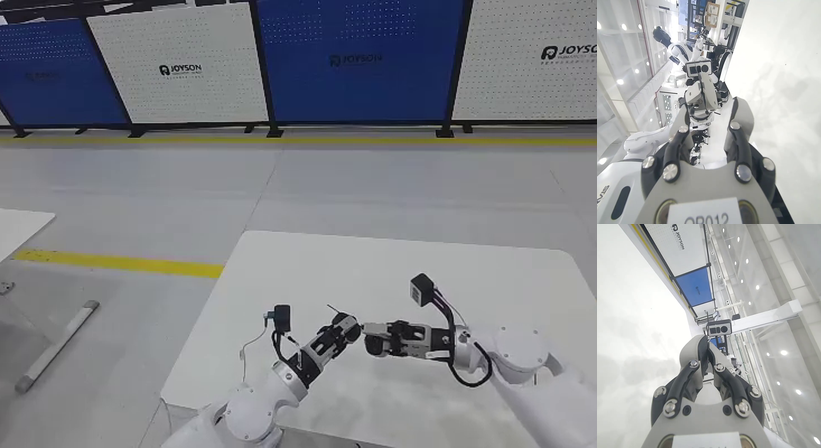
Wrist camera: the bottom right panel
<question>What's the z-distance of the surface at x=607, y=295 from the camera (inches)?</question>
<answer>7.5 in</answer>
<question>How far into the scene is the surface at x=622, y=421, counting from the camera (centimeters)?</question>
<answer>14.4 cm</answer>
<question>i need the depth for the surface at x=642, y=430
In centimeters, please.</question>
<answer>17.0 cm</answer>
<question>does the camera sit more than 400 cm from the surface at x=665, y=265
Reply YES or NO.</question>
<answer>NO</answer>
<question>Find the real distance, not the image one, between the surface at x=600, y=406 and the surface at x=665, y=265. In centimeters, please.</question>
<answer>260.4 cm</answer>
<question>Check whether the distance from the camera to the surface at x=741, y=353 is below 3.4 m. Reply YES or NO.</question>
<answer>NO</answer>
